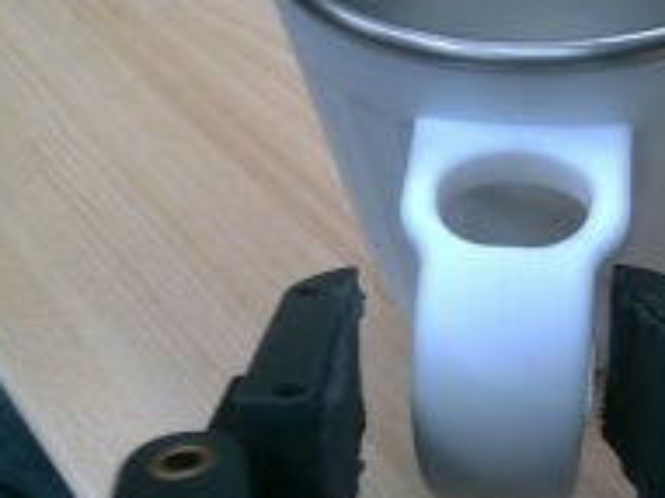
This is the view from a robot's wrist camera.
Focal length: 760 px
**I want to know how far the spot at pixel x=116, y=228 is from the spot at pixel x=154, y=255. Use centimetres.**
1.7 cm

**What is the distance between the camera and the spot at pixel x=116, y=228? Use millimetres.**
223 mm

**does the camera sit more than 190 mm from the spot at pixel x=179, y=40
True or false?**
true

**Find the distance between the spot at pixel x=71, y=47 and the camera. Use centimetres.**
27.1 cm

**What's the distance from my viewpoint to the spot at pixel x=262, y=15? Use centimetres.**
25.8 cm

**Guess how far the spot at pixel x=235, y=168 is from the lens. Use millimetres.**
225 mm

